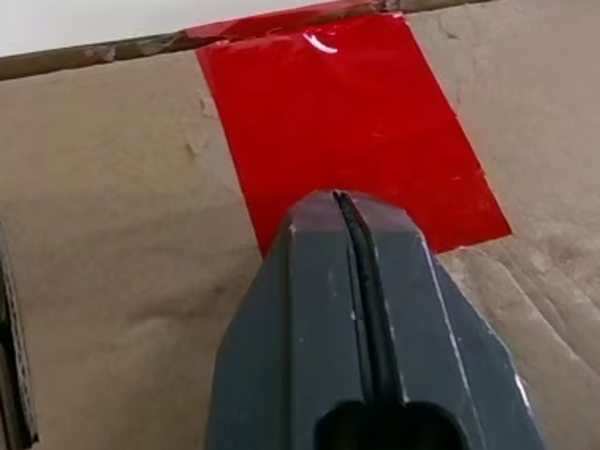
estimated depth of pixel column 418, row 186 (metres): 0.113
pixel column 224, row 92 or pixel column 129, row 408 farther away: pixel column 224, row 92
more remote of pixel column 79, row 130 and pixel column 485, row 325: pixel column 79, row 130
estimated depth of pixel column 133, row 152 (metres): 0.107
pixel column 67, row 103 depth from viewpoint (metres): 0.110
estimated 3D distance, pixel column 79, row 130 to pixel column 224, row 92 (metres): 0.027
